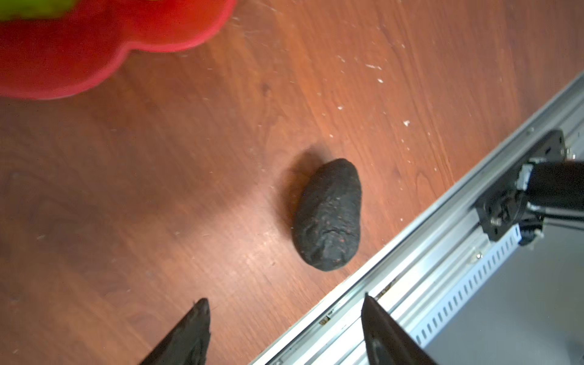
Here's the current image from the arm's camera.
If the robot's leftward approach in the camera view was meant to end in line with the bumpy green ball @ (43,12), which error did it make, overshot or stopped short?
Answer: stopped short
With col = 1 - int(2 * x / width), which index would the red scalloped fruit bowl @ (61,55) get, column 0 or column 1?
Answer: column 1
